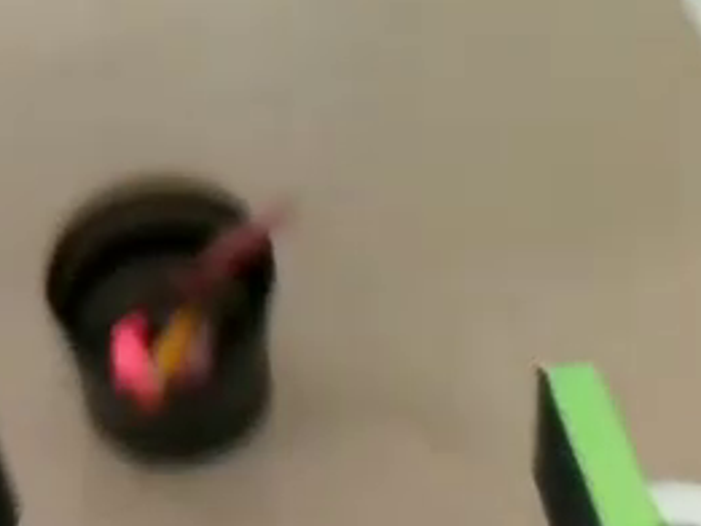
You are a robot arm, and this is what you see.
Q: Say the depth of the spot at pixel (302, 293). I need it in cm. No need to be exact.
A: It's 45 centimeters away.
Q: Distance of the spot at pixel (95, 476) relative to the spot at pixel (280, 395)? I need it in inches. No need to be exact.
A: About 3 inches.
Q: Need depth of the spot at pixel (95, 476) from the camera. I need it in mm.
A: Roughly 398 millimeters.
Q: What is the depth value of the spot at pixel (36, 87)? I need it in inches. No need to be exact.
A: I'd estimate 20 inches.
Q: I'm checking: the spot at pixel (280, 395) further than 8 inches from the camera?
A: yes
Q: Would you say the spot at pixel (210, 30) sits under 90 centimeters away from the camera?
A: yes
